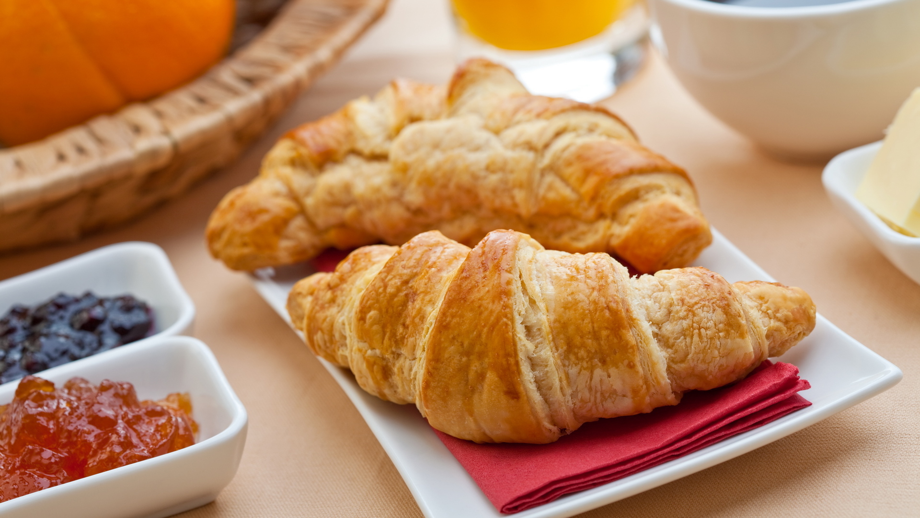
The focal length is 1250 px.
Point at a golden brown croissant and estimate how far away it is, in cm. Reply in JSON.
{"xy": [534, 334], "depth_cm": 32.6}
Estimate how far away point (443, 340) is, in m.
0.326
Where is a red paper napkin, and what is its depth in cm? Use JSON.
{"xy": [618, 437], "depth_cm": 32.5}
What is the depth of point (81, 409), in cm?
34.7
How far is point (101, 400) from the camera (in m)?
0.350
